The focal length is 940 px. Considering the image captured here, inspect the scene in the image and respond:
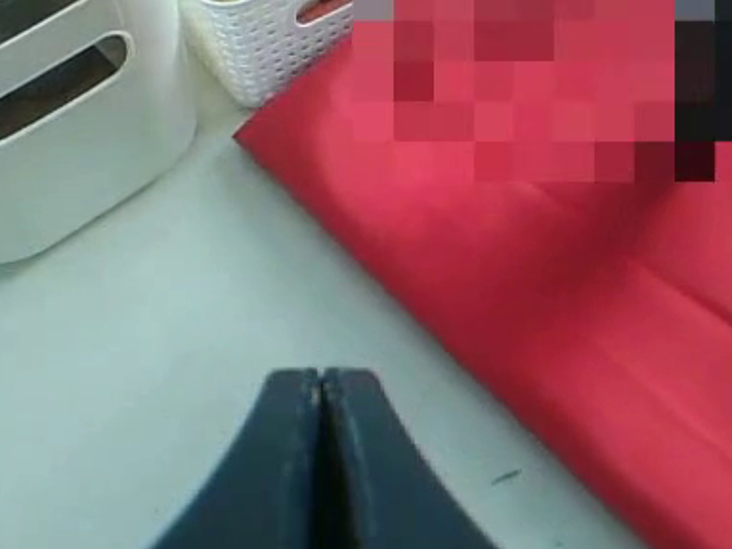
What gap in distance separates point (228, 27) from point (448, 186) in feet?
0.457

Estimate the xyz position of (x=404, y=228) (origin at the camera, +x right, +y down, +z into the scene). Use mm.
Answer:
(19, -23, 473)

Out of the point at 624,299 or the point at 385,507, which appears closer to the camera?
the point at 385,507

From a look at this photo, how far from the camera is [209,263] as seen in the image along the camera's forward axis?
0.473m

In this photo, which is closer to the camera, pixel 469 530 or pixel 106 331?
pixel 469 530

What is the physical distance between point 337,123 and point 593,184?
138 mm

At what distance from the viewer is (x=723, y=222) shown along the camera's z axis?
468 millimetres

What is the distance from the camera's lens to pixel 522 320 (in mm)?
445

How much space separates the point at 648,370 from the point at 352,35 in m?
0.240

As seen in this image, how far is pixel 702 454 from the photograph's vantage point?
41.1 centimetres

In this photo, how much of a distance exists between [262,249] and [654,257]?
0.626 feet

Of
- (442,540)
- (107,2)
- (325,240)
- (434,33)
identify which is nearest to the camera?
(442,540)

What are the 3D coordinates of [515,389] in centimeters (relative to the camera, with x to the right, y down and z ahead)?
(6.6, 5.0, 42.8)

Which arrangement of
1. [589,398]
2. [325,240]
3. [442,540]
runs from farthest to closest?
[325,240] > [589,398] > [442,540]

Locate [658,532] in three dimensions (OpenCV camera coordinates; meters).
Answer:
(0.116, 0.102, 0.396)

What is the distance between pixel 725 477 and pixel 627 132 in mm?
179

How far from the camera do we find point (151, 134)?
1.532ft

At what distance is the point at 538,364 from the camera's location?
0.434m

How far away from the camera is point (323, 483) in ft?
0.327

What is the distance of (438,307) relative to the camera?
0.450m

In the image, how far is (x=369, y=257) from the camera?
1.530 ft

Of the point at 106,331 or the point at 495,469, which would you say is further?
the point at 106,331
